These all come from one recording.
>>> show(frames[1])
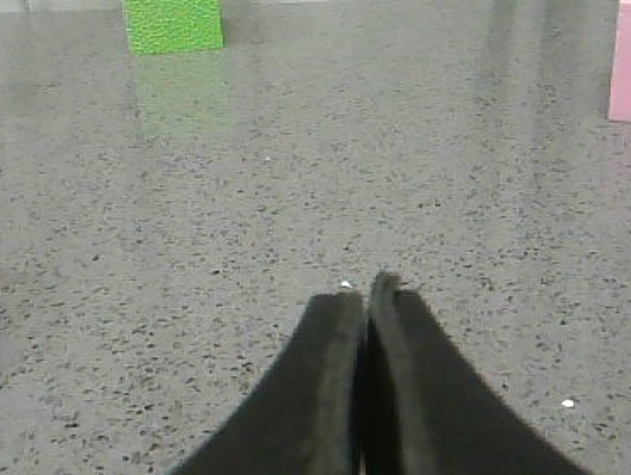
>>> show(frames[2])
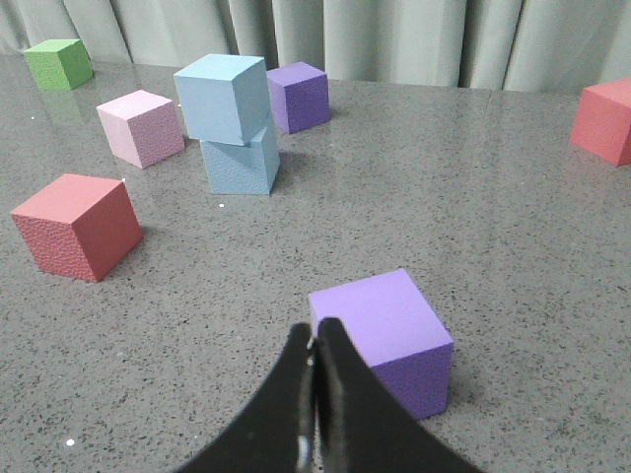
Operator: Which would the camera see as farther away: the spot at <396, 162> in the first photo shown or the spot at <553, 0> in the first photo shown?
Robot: spot at <553, 0> in the first photo shown
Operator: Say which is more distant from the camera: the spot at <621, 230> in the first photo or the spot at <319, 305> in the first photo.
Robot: spot at <621, 230> in the first photo
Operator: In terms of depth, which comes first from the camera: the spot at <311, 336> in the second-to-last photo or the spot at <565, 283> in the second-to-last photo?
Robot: spot at <311, 336> in the second-to-last photo
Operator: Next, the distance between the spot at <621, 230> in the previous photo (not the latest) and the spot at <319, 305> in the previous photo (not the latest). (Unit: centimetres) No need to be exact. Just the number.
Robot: 23
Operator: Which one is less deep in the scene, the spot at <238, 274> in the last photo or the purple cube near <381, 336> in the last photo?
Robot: purple cube near <381, 336> in the last photo
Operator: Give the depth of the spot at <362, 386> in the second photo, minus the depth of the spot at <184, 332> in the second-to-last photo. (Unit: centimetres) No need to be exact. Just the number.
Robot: -19
